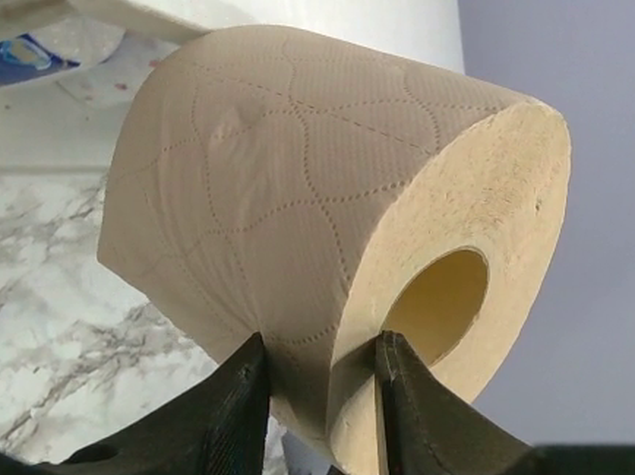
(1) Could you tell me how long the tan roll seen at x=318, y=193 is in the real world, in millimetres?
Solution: 141 mm
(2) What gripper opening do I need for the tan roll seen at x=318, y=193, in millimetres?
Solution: 90 mm
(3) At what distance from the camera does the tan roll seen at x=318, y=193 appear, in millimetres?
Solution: 122 mm
